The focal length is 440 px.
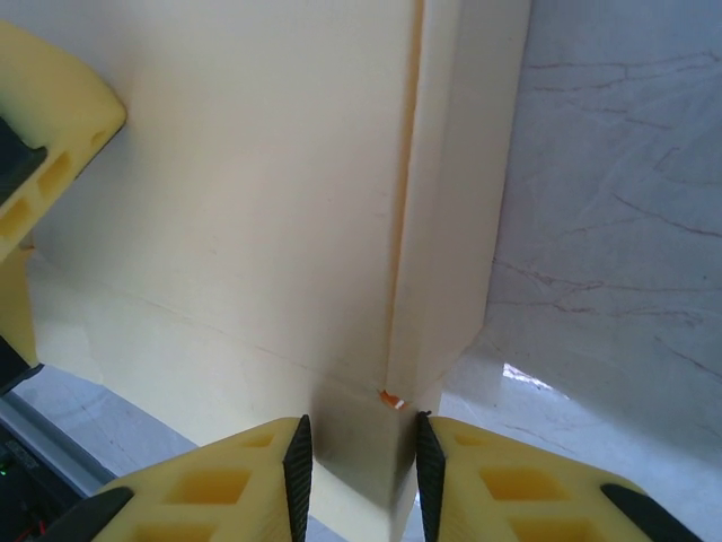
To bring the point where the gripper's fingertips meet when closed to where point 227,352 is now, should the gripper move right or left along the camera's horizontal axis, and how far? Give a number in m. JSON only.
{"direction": "left", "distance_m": 0.033}

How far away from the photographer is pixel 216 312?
109 millimetres

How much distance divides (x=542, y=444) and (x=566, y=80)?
84mm

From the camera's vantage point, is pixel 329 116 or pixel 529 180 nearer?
pixel 329 116

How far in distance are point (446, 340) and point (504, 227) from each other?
0.101 ft

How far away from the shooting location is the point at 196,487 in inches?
2.73

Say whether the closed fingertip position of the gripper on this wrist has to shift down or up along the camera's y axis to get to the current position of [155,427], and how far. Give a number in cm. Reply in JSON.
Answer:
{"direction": "down", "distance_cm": 4.2}

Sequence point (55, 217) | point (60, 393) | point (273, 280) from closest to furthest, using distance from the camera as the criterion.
point (273, 280) → point (55, 217) → point (60, 393)

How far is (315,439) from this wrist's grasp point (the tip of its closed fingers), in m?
0.011

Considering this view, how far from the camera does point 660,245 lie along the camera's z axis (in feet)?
0.282

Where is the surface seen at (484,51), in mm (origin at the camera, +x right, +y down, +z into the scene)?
(22, -37, 74)

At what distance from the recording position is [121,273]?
0.423ft

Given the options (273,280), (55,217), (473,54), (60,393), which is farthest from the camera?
(60,393)

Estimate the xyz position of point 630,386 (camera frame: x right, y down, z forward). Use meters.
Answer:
(0.059, 0.025, 0.095)

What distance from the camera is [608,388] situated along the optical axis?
0.318ft

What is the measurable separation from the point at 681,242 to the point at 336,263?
0.217 feet

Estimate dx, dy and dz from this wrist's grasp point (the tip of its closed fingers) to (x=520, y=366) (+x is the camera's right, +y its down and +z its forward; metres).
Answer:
(0.039, -0.012, 0.015)

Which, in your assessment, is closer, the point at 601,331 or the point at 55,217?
the point at 601,331

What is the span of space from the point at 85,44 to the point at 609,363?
0.468 feet

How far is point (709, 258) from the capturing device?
82 millimetres

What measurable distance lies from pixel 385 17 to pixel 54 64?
69 millimetres

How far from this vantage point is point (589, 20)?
0.084m

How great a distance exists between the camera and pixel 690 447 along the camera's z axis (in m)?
0.091

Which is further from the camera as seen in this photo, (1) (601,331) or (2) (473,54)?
(1) (601,331)

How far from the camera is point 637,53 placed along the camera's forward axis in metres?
0.081

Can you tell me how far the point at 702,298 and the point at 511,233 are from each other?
0.124ft

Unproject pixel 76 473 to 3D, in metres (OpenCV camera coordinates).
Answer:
(-0.190, 0.137, 0.298)
